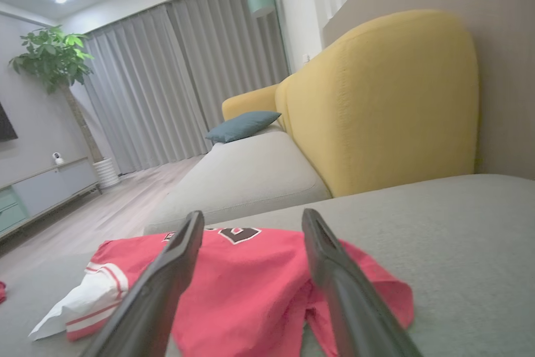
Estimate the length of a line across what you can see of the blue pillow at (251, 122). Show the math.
Physical size ≈ 52.2 cm
Edges: (211, 140), (276, 112)
Apparent size = √((276 - 211)² + (140 - 112)²) = 71 px
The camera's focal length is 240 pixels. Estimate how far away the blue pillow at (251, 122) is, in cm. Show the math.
Distance = focal length · physical size / apparent size = 240 · 52.2 / 71 = 176.5 cm
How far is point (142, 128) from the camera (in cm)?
381.4
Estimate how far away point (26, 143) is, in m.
2.544
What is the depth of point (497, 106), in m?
0.467
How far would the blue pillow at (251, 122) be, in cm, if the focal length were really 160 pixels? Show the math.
Distance = focal length · physical size / apparent size = 160 · 52.2 / 71 = 117.6 cm
